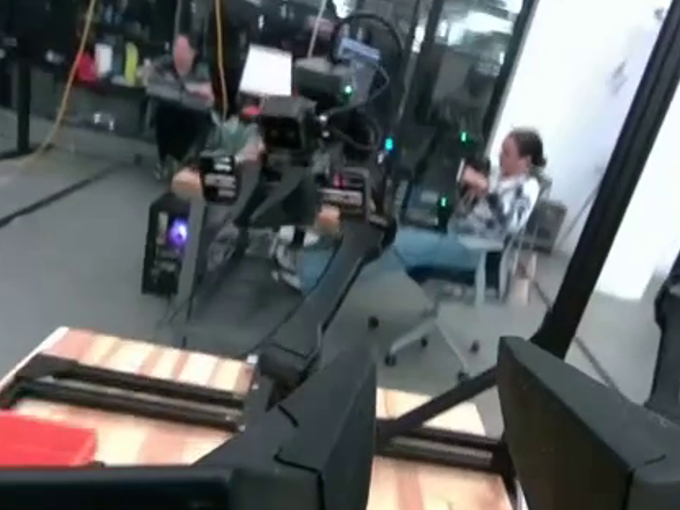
Q: For this image, determine the depth of pixel 49,28. In feet, please. Tell me briefly.
A: I'd say 14.3 ft.
Q: For this image, determine the depth of pixel 451,358. In feet, please. Tell me briefly.
A: I'd say 9.0 ft.
Q: For this image, determine the depth of pixel 147,115. In feet, please. Tell me briefly.
A: I'd say 15.1 ft.
Q: For this image, determine the depth of pixel 407,381. In feet, please. Tell me briefly.
A: I'd say 8.1 ft.
Q: For this image, determine the depth of pixel 53,103. In feet, please. Tell me briefly.
A: I'd say 15.0 ft.
